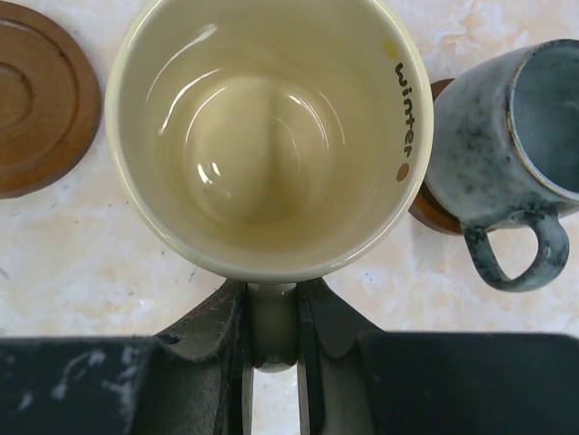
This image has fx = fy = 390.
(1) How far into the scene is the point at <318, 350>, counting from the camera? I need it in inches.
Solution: I'd say 2.6 in.
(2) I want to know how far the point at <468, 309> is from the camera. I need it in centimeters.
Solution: It's 26.6 cm away.
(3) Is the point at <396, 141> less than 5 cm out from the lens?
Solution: no
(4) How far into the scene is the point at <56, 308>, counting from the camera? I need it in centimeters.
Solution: Around 21.2 cm.
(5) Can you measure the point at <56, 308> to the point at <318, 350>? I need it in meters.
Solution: Roughly 0.199 m.
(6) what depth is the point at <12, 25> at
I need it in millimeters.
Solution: About 214 mm from the camera.
